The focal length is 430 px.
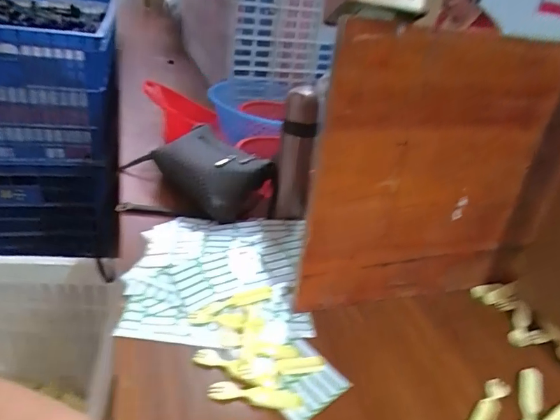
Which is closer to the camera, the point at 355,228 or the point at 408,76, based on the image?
the point at 408,76

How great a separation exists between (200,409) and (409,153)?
393 millimetres

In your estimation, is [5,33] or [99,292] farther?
[5,33]

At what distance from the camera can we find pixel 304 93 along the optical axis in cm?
72.5

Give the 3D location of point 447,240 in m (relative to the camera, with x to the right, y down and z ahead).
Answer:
(0.254, 0.046, 0.658)

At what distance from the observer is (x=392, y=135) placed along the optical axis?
0.523 m

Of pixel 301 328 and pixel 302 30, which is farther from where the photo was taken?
pixel 302 30

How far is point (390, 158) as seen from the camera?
0.537 metres

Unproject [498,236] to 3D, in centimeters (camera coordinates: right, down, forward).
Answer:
(35.0, 4.2, 69.4)

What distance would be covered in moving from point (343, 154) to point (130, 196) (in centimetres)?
57.1

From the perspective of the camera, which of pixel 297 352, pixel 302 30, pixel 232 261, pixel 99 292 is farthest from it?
pixel 302 30

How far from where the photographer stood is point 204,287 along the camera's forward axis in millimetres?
622

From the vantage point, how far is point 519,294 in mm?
741

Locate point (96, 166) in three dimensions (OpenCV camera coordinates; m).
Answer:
(-0.658, -0.156, 1.553)

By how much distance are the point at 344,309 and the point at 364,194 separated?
0.191 meters

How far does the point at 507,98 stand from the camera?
1.810 feet

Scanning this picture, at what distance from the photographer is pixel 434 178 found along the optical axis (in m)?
0.592

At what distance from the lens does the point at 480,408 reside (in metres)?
0.530

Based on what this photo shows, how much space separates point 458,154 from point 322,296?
271 millimetres

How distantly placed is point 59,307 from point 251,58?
0.853 meters

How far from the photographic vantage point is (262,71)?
1.342m

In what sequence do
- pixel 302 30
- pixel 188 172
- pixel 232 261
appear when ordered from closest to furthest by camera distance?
pixel 232 261 → pixel 188 172 → pixel 302 30

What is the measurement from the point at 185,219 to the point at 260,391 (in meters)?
0.374
